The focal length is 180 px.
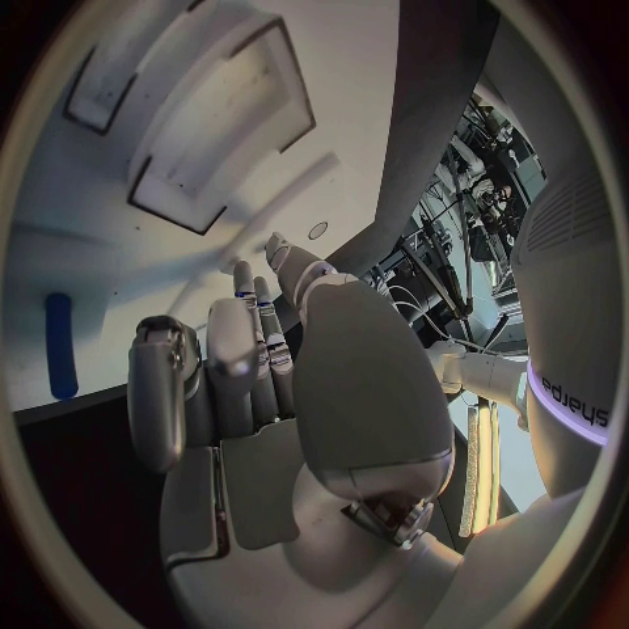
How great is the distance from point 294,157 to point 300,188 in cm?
2.2

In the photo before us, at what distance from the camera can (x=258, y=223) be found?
4.60 inches

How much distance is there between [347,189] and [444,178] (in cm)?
265.7

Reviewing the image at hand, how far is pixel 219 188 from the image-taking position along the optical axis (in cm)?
6.3

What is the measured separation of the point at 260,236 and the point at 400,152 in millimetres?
155

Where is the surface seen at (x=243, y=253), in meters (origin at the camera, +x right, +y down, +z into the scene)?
(-0.054, -0.039, 0.133)

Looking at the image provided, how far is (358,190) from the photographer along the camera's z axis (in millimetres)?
158

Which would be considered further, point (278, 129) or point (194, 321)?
point (194, 321)

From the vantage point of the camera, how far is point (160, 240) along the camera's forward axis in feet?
0.250

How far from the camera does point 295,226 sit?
0.144 m

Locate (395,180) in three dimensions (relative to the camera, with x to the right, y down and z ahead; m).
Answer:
(0.106, -0.134, 0.181)

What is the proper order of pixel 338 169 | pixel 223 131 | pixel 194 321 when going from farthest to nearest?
pixel 194 321 → pixel 338 169 → pixel 223 131

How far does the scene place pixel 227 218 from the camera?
9.9 centimetres

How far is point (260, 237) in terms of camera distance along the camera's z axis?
129mm

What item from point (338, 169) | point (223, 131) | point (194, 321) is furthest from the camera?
point (194, 321)

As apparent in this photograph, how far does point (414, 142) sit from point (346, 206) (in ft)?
0.317

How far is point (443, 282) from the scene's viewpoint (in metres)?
0.650

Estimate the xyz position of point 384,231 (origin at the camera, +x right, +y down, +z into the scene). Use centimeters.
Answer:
(16.0, -14.2, 34.4)

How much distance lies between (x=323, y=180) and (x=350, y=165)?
30mm

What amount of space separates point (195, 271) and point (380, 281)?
1.521 metres

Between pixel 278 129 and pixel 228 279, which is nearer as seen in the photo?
pixel 278 129

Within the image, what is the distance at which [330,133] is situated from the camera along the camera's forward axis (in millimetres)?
85
